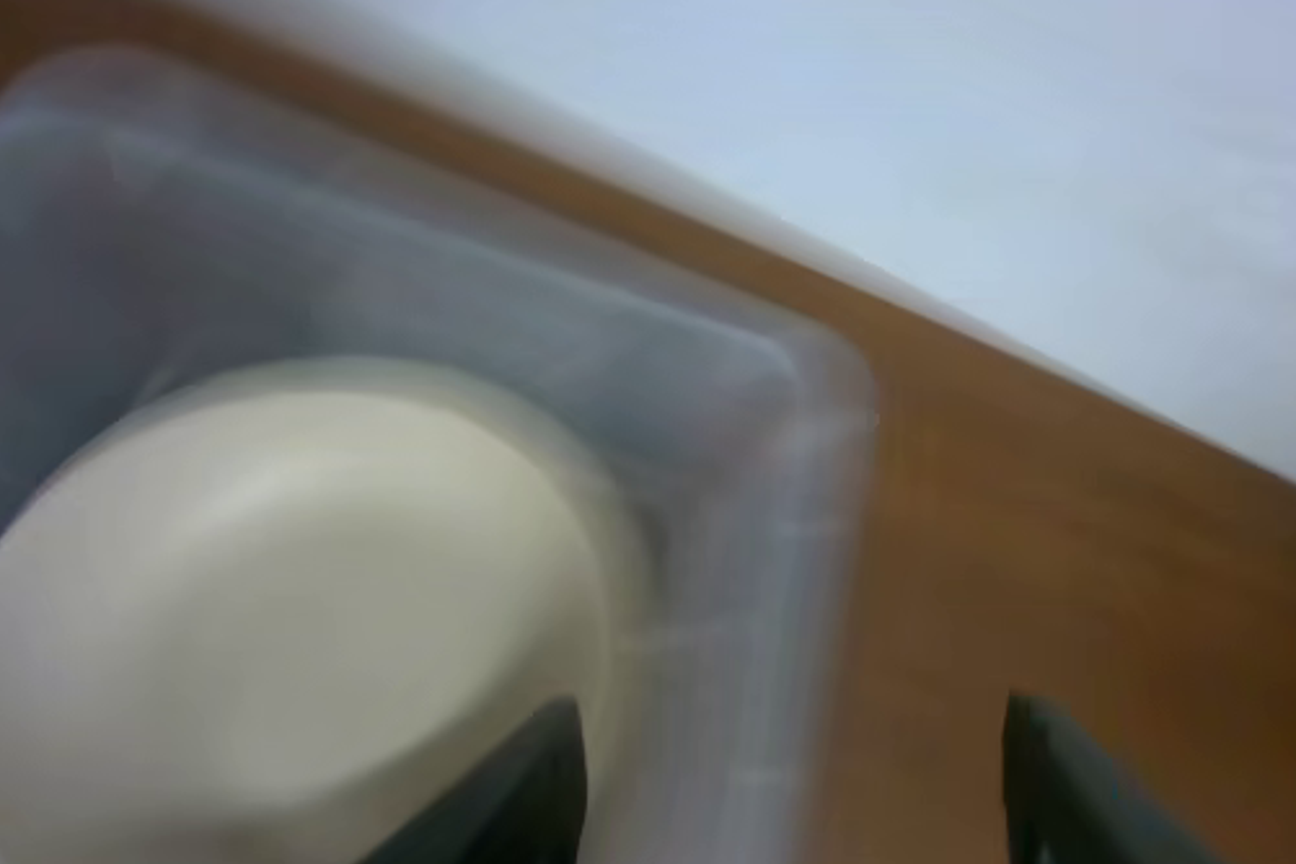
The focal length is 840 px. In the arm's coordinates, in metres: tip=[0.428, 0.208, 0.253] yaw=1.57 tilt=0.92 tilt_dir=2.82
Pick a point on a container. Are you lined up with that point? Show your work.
Container: pixel (197, 239)
Where the gripper would land if it went straight down: (509, 792)
Error right in the image ≈ -0.146 m
Error up in the image ≈ 0.196 m
Image right, in the arm's axes = (cos(yaw), sin(yaw)) = (cos(1.57), sin(1.57)) = (0.001, 1.000)
Image up, in the arm's axes = (-sin(yaw), cos(yaw)) = (-1.000, 0.001)
Move = error right * image right + error up * image up = -0.146 * (0.001, 1.000) + 0.196 * (-1.000, 0.001) = (-0.196, -0.146) m
New position = tip + move = (0.428, 0.208) + (-0.196, -0.146) = (0.232, 0.062) m
Length of the move = sqrt((-0.196)^2 + (-0.146)^2) = 0.244 m
Lined up (within 0.02 m)? 0.244 >= 0.02, so no
